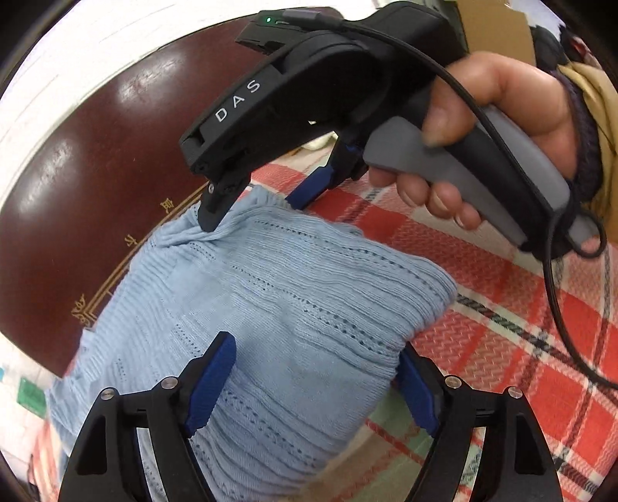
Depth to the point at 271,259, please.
14.1 cm

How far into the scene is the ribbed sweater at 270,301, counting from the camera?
12.7 cm

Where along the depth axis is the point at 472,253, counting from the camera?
12.6 cm

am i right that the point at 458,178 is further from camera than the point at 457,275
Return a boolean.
false

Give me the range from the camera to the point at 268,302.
12.7 cm

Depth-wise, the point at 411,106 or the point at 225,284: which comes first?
the point at 411,106

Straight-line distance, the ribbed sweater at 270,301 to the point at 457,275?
11.1 cm

